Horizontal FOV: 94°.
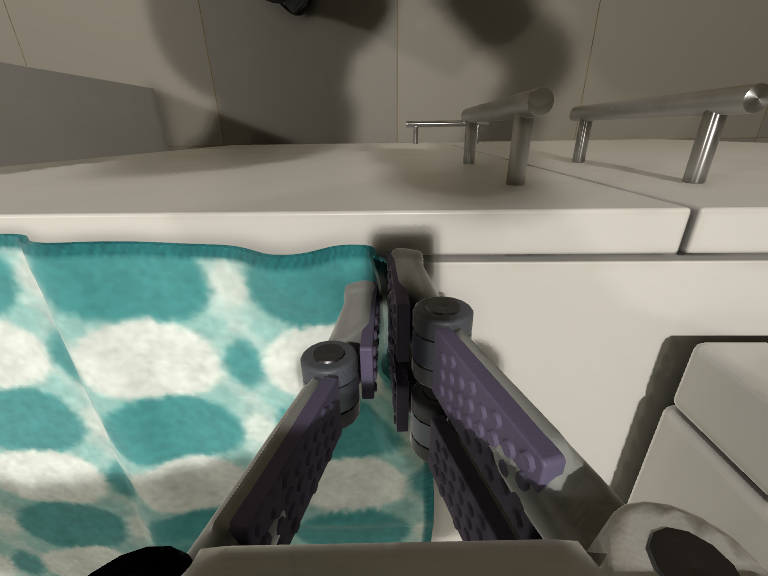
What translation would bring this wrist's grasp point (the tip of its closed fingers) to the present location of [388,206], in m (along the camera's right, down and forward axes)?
(0.002, -0.044, 0.011)

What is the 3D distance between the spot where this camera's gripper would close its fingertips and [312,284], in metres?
0.030

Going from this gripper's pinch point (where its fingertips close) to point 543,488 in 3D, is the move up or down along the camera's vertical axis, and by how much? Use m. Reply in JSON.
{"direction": "down", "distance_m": 0.016}

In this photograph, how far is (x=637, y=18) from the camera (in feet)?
2.634

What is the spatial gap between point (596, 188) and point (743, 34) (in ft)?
3.574

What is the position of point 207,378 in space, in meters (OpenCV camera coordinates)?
(-0.080, 0.041, 0.162)

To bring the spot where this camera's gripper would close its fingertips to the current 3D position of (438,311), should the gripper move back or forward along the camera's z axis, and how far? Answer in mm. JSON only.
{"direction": "back", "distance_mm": 45}

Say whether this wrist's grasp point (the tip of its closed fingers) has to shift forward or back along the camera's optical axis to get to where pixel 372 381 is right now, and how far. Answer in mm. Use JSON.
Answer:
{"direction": "back", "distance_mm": 28}

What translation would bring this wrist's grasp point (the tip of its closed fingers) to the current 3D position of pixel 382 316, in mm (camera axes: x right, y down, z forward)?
(-1, -1, 8)

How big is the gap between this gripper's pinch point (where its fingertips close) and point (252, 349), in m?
0.064

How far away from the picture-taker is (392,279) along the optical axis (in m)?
0.109

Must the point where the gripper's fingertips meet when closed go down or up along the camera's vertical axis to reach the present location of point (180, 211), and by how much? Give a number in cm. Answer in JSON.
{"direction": "up", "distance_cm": 4.2}

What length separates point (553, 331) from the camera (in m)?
0.151

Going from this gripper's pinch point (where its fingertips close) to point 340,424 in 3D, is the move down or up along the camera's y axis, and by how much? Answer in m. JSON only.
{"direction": "down", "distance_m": 0.023}

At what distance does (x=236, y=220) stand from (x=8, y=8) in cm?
122.7

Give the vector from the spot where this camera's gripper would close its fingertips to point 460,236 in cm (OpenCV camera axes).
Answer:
(2.9, -3.2, 0.7)

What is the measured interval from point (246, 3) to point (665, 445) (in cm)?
105.9

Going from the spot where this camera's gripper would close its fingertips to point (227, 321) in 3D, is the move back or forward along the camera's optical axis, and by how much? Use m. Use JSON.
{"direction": "forward", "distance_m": 0.020}

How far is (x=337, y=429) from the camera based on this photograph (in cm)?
8.9

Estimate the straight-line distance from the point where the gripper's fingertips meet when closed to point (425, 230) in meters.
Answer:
0.038
